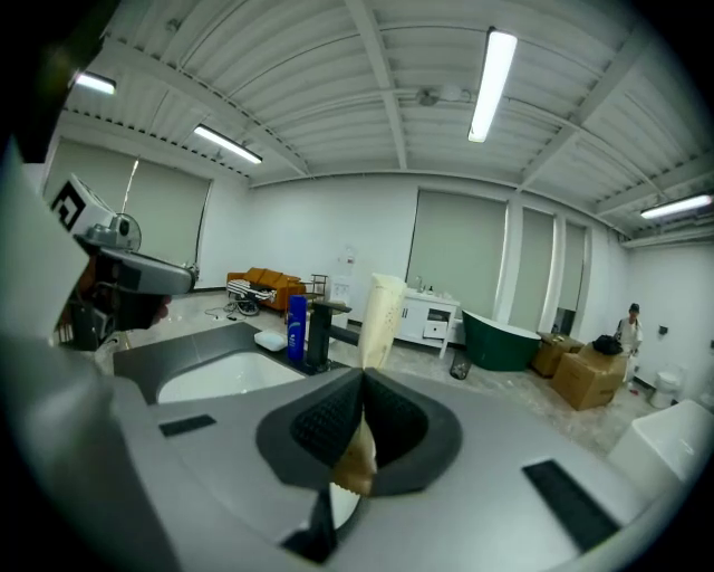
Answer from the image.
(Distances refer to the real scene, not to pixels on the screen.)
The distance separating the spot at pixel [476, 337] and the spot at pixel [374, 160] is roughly 3.3m.
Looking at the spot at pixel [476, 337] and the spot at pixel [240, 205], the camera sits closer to the spot at pixel [476, 337].
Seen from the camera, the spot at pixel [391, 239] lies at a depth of 2.8m.
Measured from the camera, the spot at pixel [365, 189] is 2.9m away.
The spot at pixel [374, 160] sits 2.6m from the camera.
